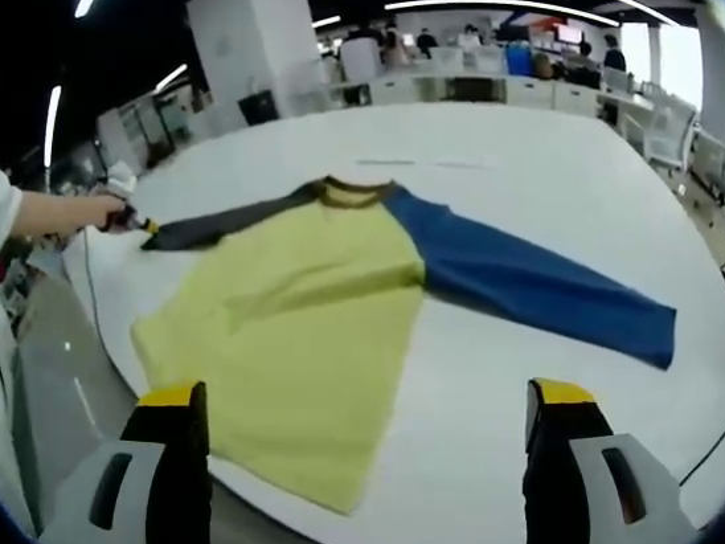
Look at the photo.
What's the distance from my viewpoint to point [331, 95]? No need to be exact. 292 cm
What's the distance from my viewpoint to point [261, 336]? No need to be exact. 28 cm
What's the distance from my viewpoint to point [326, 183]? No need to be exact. 46 cm
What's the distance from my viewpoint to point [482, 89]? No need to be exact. 248 cm
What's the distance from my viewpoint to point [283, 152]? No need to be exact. 75 cm
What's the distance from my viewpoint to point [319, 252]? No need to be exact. 36 cm
